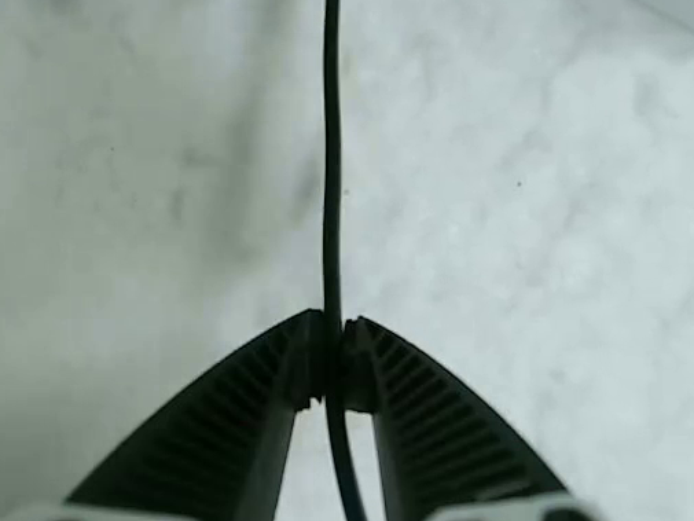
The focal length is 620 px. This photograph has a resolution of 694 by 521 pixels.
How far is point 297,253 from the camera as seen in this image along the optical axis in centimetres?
16.6

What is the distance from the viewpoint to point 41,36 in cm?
16.1

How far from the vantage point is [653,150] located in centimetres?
16.5

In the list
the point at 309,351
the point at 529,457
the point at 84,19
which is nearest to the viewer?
the point at 529,457

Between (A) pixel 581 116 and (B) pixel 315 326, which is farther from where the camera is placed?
(A) pixel 581 116

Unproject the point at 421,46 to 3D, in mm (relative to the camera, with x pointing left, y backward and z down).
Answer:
(-19, -163, -56)

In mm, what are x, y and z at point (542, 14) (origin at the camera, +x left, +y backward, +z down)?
(-51, -163, -65)

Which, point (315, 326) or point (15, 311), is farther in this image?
point (15, 311)

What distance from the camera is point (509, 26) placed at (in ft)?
0.534

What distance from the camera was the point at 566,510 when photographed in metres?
0.078

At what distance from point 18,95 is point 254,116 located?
6.1 centimetres

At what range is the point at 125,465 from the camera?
0.089m

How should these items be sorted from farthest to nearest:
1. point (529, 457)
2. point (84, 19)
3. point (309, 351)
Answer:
1. point (84, 19)
2. point (309, 351)
3. point (529, 457)

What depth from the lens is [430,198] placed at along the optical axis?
165 mm

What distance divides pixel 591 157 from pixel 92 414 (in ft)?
0.488

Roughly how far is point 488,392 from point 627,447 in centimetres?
4.0

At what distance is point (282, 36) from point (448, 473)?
0.391 ft

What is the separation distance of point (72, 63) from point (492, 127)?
0.364ft

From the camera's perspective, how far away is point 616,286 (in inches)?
6.58

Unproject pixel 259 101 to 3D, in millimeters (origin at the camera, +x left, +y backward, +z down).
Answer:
(23, -163, -42)

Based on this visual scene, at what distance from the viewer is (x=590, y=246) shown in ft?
0.546

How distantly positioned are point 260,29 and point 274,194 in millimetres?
43
